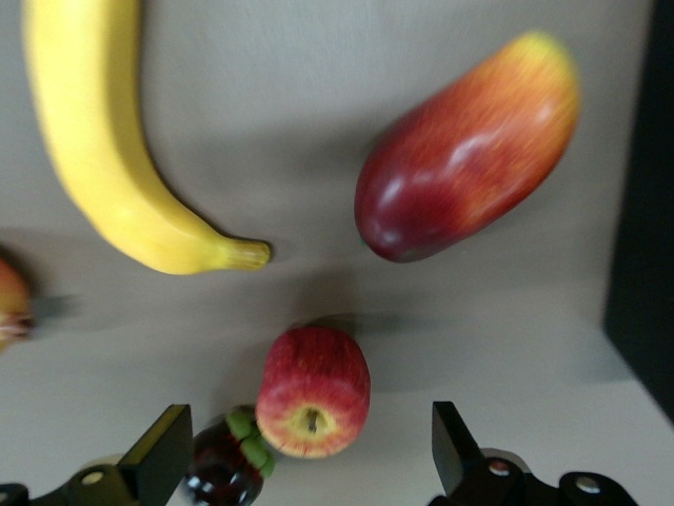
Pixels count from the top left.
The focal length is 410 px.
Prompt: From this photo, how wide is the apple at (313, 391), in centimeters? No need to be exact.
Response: 6 centimeters.

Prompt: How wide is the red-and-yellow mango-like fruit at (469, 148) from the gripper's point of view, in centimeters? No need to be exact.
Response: 6 centimeters.

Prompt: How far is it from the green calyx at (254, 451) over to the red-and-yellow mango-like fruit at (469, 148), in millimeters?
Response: 239 millimeters.

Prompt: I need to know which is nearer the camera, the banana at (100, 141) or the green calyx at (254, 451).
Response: The banana.

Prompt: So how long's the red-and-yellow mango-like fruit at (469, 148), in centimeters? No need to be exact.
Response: 11 centimeters.

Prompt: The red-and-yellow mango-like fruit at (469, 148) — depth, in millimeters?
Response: 164 millimeters.

